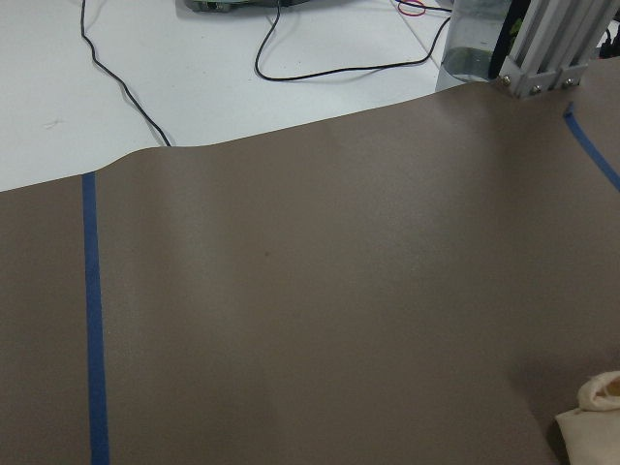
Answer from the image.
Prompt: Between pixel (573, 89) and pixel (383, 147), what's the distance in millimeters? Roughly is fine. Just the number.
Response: 190

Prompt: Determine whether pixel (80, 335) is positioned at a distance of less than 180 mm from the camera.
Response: no

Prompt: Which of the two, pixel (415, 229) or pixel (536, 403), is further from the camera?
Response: pixel (415, 229)

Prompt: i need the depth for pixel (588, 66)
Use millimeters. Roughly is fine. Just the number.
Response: 424

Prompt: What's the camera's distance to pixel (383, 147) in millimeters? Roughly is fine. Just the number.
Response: 373

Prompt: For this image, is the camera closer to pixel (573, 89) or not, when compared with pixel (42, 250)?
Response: no

